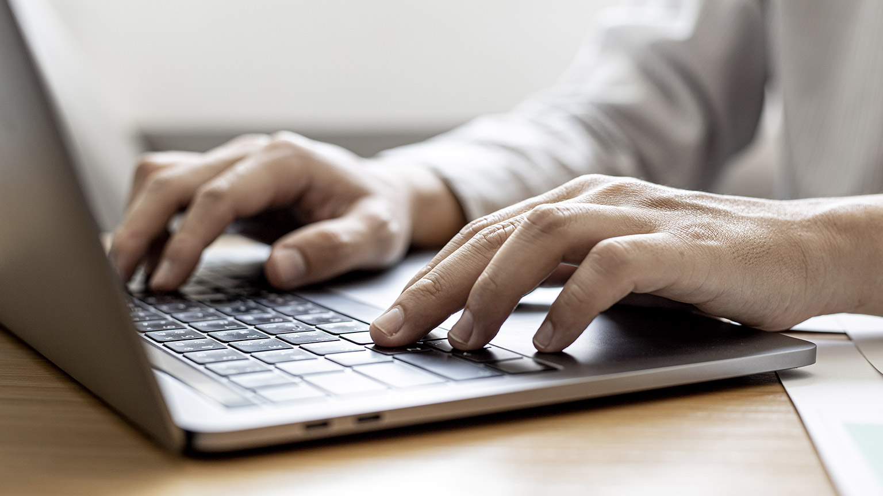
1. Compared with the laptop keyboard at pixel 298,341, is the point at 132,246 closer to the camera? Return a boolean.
false
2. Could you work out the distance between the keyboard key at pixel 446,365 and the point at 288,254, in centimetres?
20.1 centimetres
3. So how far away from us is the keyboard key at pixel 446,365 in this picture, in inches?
15.2 inches
